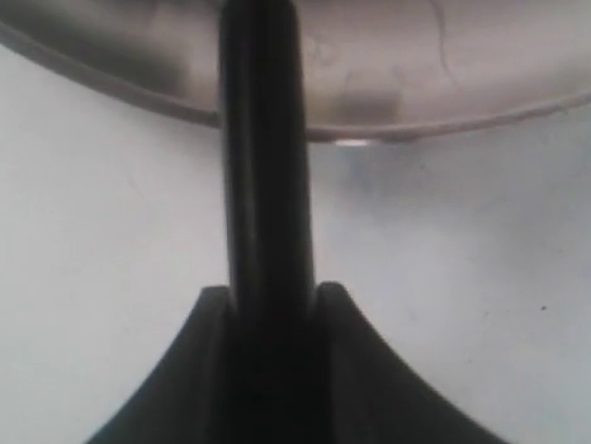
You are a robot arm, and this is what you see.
Input: Does pixel 110,146 appear deeper in the image than pixel 190,355? Reply YES or NO.
Output: YES
Input: Find the depth of pixel 77,280. Report lengths in centimetres. Use a full sentence.
Output: The estimated depth of pixel 77,280 from the camera is 16.2 cm.
Input: How far from the camera would you say pixel 136,267 is? Report lengths in centimetres. Use a full sentence.
Output: The scene depth at pixel 136,267 is 16.1 cm.
Input: Depth estimate for pixel 397,298, please. Report lengths in centimetres. Use a full sentence.
Output: The camera sees pixel 397,298 at a depth of 16.5 cm.
Input: Let me check the distance from pixel 110,146 to pixel 190,355. Report lengths in centimetres. Use a full sentence.
Output: From pixel 110,146 to pixel 190,355 it is 7.5 cm.
Input: Pixel 45,296 closer than 7 cm to the lens? Reply YES or NO.
Output: NO
